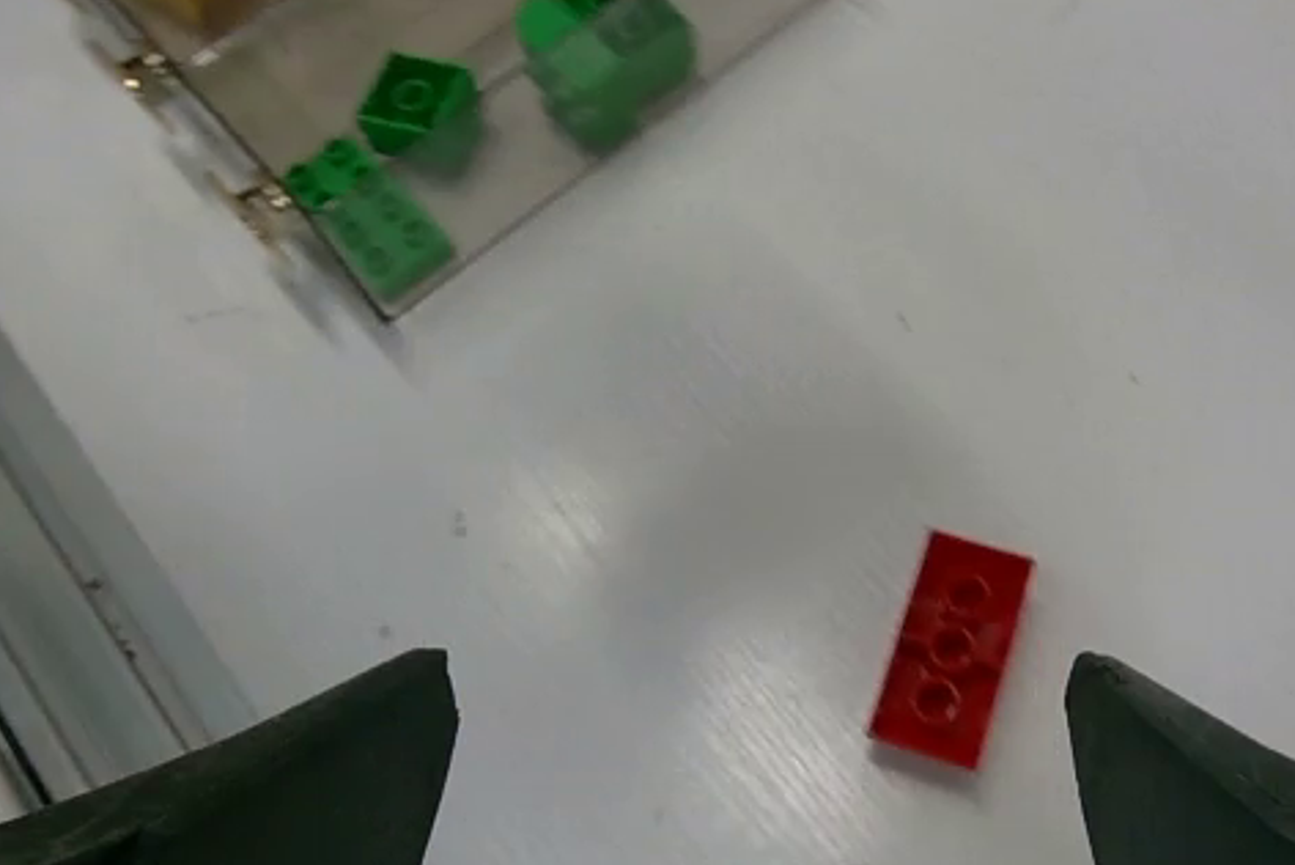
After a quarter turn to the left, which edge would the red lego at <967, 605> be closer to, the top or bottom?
top
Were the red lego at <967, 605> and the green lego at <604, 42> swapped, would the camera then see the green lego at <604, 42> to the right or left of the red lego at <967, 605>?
right
